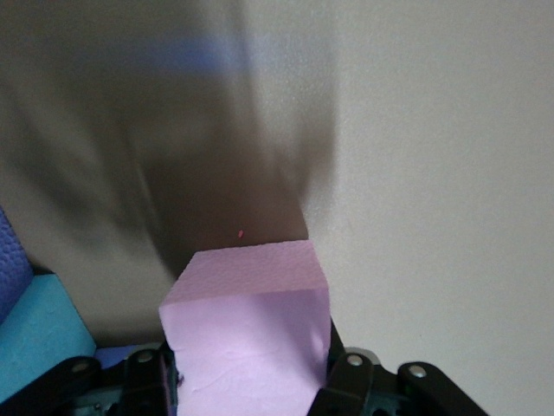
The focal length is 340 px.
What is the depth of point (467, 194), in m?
0.17
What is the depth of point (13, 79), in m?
0.12
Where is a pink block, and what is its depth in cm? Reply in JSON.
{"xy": [245, 315], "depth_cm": 11.4}
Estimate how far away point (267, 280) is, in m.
0.12
